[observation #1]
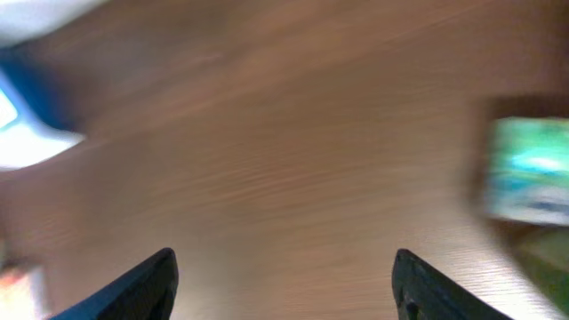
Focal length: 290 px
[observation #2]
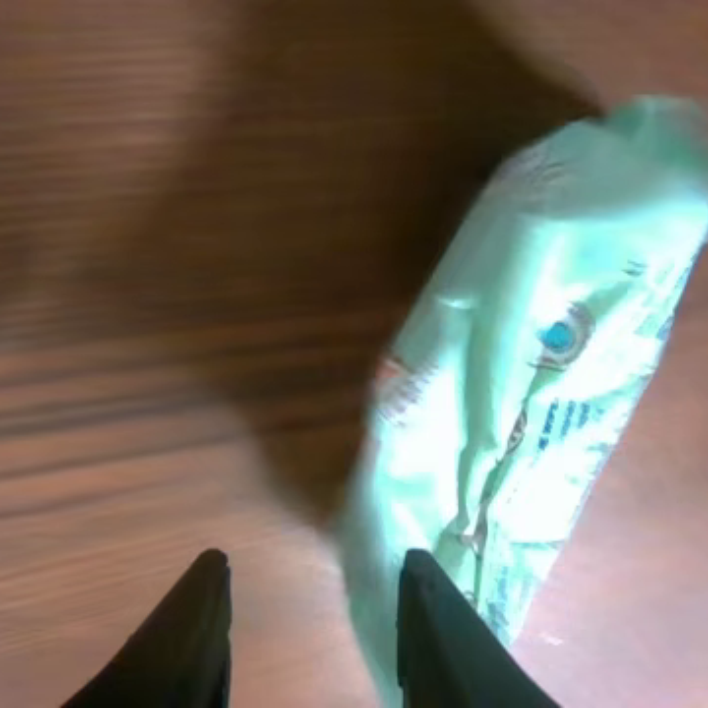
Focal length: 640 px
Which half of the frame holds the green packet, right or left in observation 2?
right

